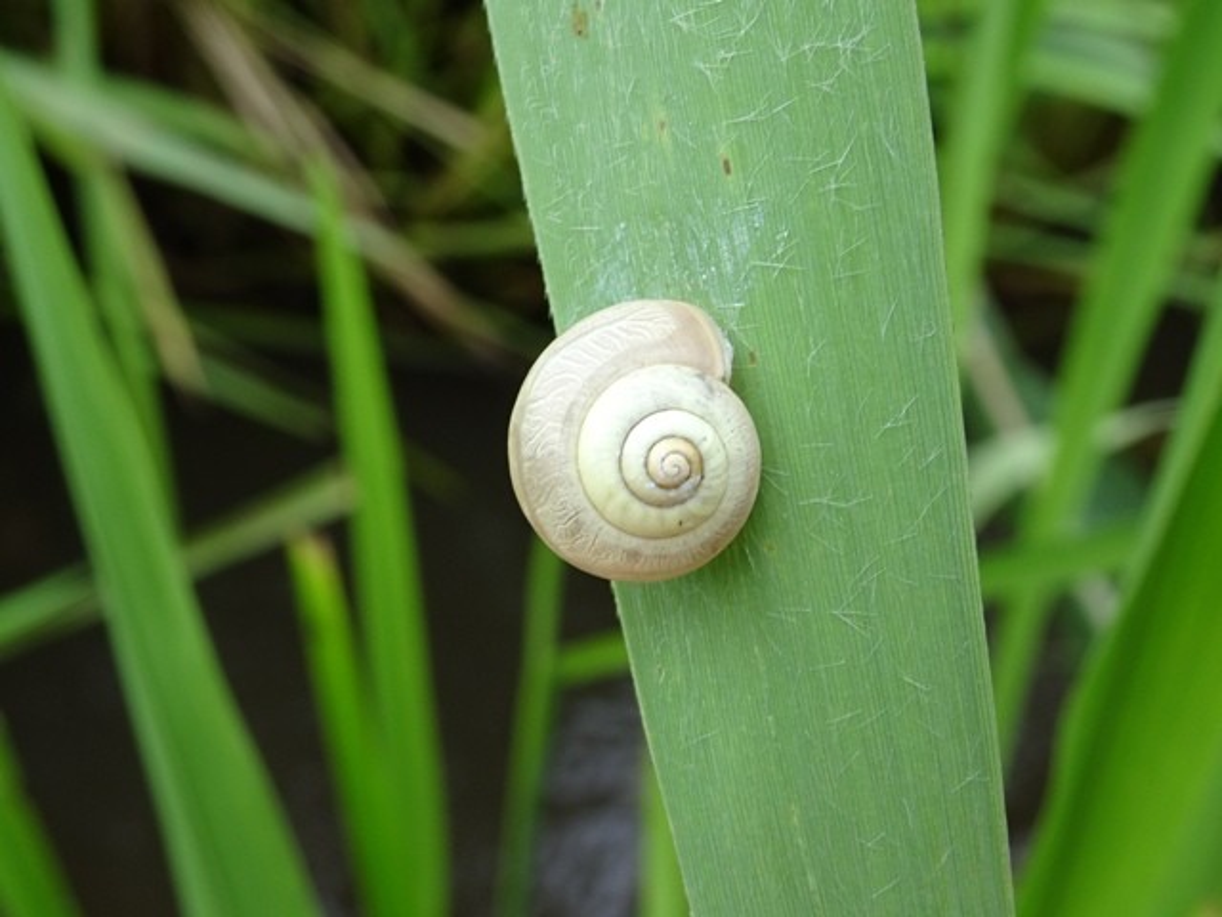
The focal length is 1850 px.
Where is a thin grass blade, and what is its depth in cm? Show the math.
Location: (384, 566)
Edge pixels: (321, 170), (436, 910)
Apparent span = √((436 - 321)² + (910 - 170)²) = 749 px
Actual span ≈ 6.2 cm
Distance from the camera = focal length · actual span / apparent span = 1850 · 6.2 / 749 = 15.3 cm
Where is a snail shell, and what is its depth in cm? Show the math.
Location: (634, 444)
Edge pixels: (634, 579), (636, 300)
Apparent span = √((636 - 634)² + (579 - 300)²) = 279 px
Actual span ≈ 1.5 cm
Distance from the camera = focal length · actual span / apparent span = 1850 · 1.5 / 279 = 9.9 cm
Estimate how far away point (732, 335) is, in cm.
9.8
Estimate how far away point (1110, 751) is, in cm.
11.3
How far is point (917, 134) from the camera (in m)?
0.094
